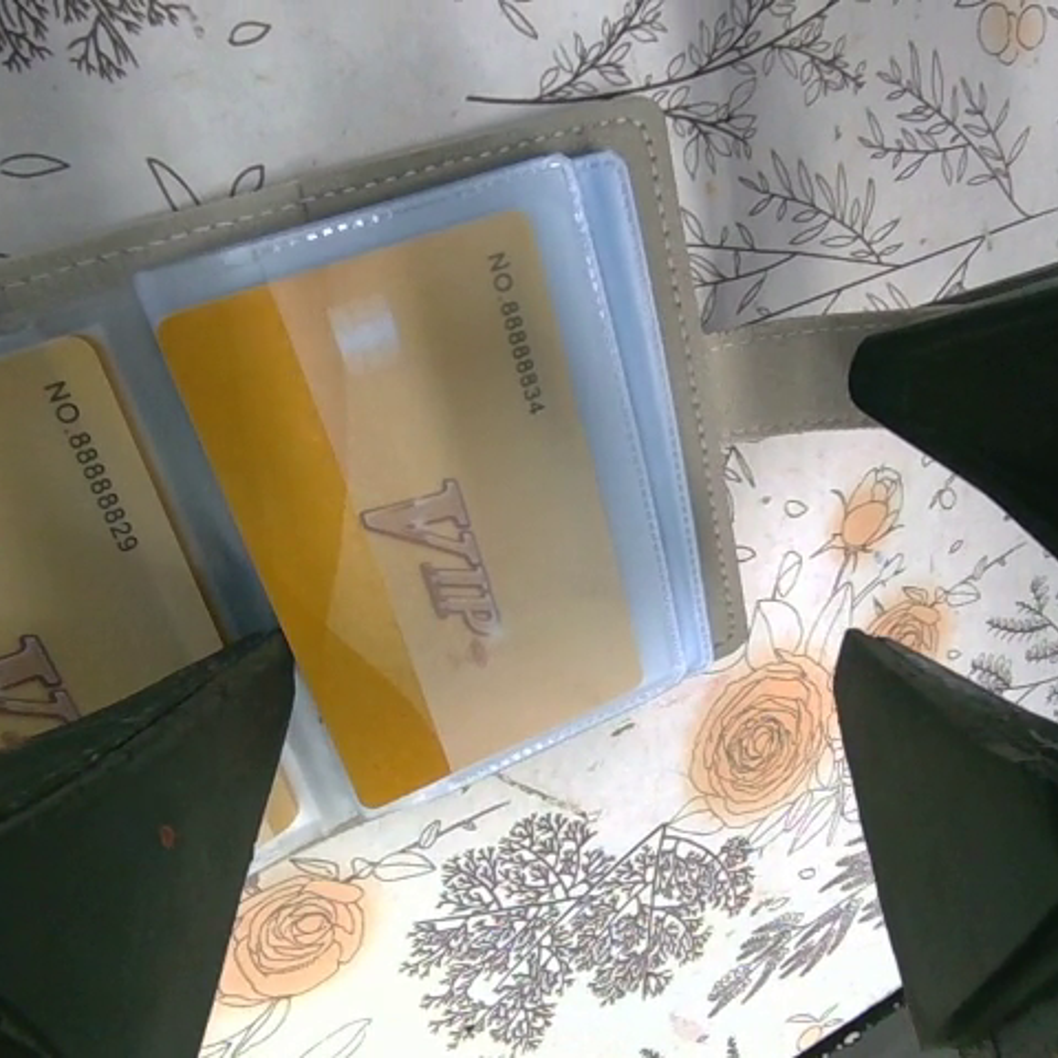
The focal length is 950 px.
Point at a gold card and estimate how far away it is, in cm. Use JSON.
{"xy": [373, 375], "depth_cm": 13.6}
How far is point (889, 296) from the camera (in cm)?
19.2
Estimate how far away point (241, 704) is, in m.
0.126
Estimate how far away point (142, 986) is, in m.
0.097
